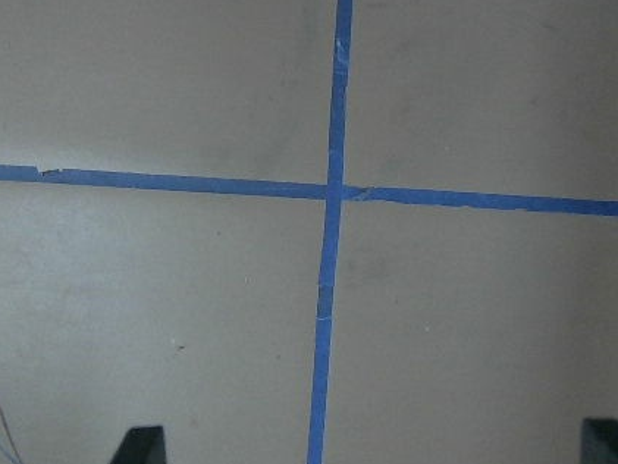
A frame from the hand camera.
pixel column 253, row 329 depth: 18 inches
pixel column 134, row 104 distance to camera: 17 inches
camera depth of pixel column 552, row 428: 19 inches
pixel column 82, row 388 distance to camera: 18 inches
camera range to pixel column 314, row 398: 19 inches
